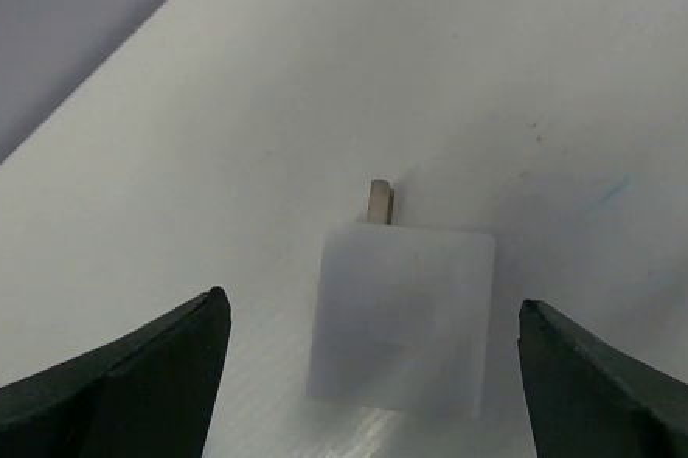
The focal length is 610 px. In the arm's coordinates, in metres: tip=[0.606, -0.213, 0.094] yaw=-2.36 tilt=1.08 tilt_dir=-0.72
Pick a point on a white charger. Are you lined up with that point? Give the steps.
White charger: pixel (401, 326)
Where the gripper would land if lowered vertically: (406, 325)
Error right in the image ≈ -0.001 m
Error up in the image ≈ 0.000 m
Image right, in the arm's axes = (cos(yaw), sin(yaw)) = (cos(-2.36), sin(-2.36)) = (-0.710, -0.704)
Image up, in the arm's axes = (-sin(yaw), cos(yaw)) = (0.704, -0.710)
Move = error right * image right + error up * image up = -0.001 * (-0.710, -0.704) + 0.000 * (0.704, -0.710) = (0.001, 0.001) m
New position = tip + move = (0.606, -0.213) + (0.001, 0.001) = (0.607, -0.212) m
Length of the move = sqrt(0.001^2 + 0.001^2) = 0.001 m
Lined up (within 0.02 m)? 0.001 < 0.02, so yes
